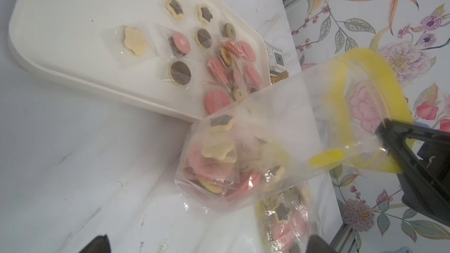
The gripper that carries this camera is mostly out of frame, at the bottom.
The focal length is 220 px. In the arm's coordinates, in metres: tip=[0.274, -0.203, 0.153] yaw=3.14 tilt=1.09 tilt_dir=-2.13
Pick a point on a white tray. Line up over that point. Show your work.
White tray: at (67, 12)
Where the gripper would land: (93, 235)
Offset right in the picture: about -0.061 m
Offset up in the picture: about 0.185 m
Picture right, in the arm's axes = (cos(yaw), sin(yaw)) = (cos(3.14), sin(3.14)) = (-1.000, 0.002)
Picture up, in the arm's axes = (-sin(yaw), cos(yaw)) = (-0.002, -1.000)
Move = offset right * picture right + offset up * picture up = -0.061 * (-1.000, 0.002) + 0.185 * (-0.002, -1.000) = (0.061, -0.185) m
New position = tip + move = (0.274, -0.203) + (0.061, -0.185) = (0.335, -0.388) m
Distance to move = sqrt(0.061^2 + (-0.185)^2) = 0.195 m
Lined up already (within 0.02 m)? 0.195 >= 0.02, so no
